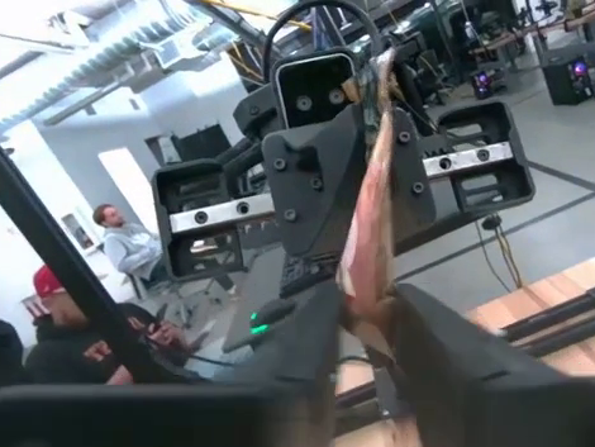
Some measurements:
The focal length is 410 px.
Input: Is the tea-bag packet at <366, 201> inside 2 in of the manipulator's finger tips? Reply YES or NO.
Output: YES
